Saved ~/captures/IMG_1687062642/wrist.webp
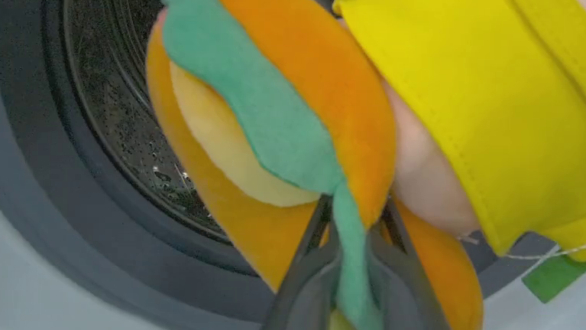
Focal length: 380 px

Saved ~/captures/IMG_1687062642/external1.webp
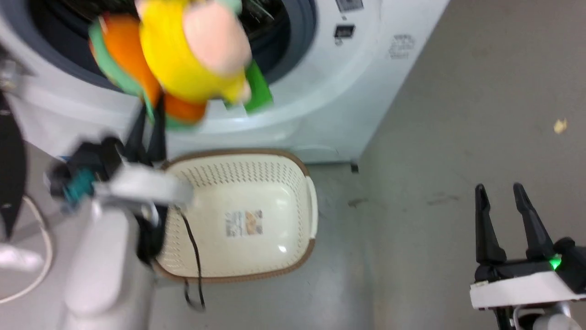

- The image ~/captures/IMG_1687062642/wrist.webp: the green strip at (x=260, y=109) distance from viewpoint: 9.6 cm
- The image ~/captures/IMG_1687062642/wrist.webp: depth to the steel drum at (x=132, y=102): 27.5 cm
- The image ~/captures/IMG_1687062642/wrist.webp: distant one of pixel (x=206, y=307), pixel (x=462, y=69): pixel (x=206, y=307)
